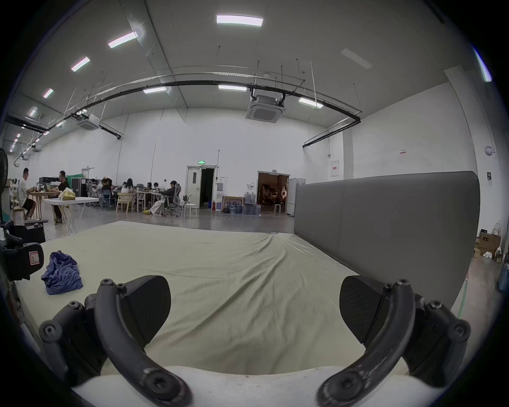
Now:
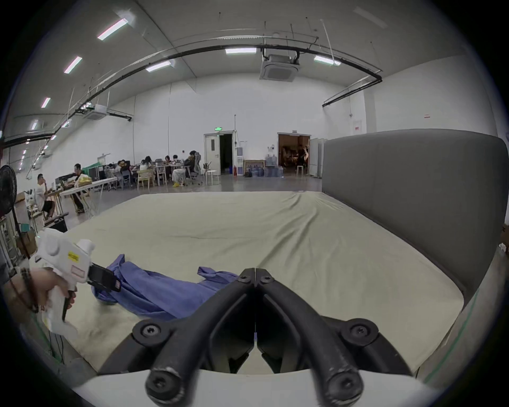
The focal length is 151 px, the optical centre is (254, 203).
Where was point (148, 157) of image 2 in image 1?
[130, 180]
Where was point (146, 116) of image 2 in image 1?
[135, 138]
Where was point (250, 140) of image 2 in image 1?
[231, 176]
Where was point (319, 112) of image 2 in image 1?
[299, 152]
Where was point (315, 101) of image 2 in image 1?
[296, 142]
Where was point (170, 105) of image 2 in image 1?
[159, 131]
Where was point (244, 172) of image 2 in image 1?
[223, 208]
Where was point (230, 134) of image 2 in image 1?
[212, 169]
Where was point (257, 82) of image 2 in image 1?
[243, 120]
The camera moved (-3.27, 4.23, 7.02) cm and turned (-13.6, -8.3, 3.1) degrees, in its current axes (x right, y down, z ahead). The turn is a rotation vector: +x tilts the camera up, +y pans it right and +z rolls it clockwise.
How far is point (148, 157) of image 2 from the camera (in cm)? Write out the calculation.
Same point in image 1: (130, 180)
Lens distortion: too large to triangulate
Estimated depth ≈ 439.0 cm
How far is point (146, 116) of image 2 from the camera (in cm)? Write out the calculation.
Same point in image 1: (135, 138)
Lens distortion: too large to triangulate
Estimated depth ≈ 589.7 cm
